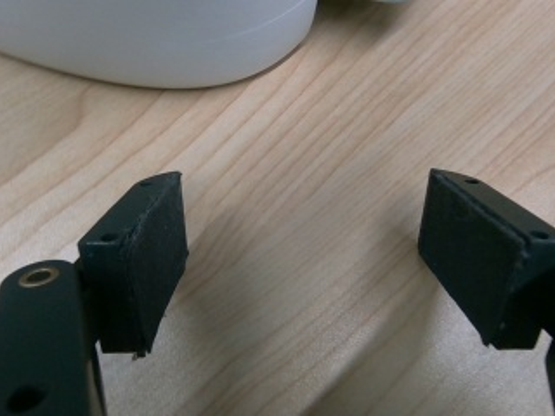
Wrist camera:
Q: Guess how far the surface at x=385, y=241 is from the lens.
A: 107 mm.
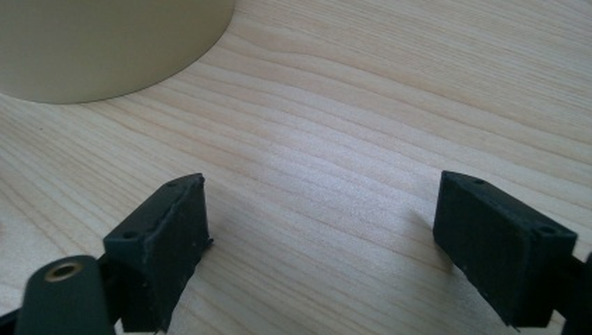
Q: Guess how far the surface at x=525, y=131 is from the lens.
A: 126 mm.
